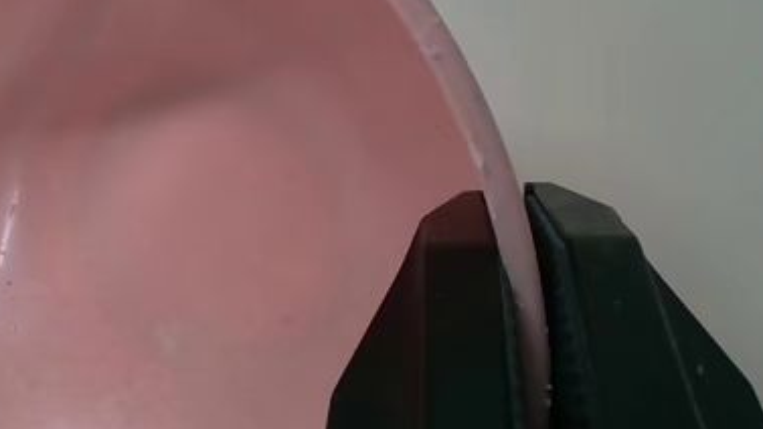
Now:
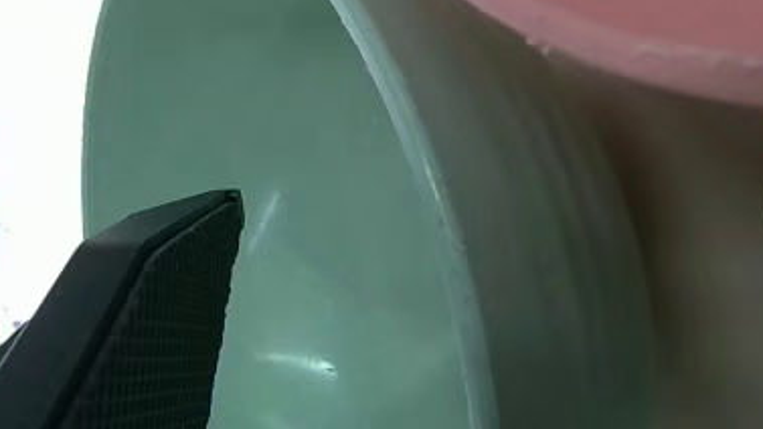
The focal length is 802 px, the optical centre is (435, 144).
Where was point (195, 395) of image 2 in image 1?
on the gripper
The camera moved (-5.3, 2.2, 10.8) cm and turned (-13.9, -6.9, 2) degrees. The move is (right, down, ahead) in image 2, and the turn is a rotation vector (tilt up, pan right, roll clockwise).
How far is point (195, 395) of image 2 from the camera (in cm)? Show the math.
Match in image 1: it moves with the camera, so can't triangulate
Depth ≈ 8.6 cm
